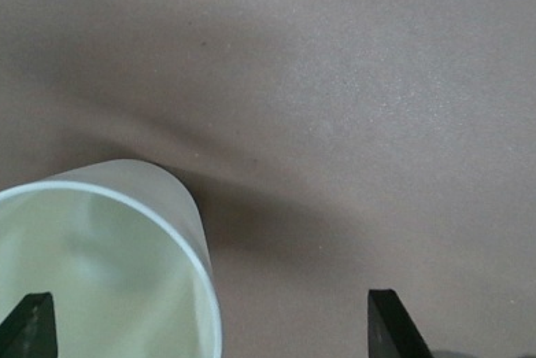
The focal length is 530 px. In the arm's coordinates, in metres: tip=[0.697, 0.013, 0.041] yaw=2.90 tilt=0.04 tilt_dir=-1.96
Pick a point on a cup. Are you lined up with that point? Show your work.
Cup: pixel (107, 236)
Where the gripper would land: (210, 298)
Error right in the picture ≈ -0.042 m
Error up in the picture ≈ 0.006 m
Picture right, in the arm's axes = (cos(yaw), sin(yaw)) = (cos(2.90), sin(2.90)) = (-0.971, 0.239)
Picture up, in the arm's axes = (-sin(yaw), cos(yaw)) = (-0.239, -0.971)
Move = error right · picture right + error up · picture up = -0.042 · (-0.971, 0.239) + 0.006 · (-0.239, -0.971) = (0.039, -0.016) m
New position = tip + move = (0.697, 0.013) + (0.039, -0.016) = (0.736, -0.003) m
Length of the move = √(0.039² + (-0.016)²) = 0.042 m
Lined up (within 0.02 m)? 0.042 ≥ 0.02, so no
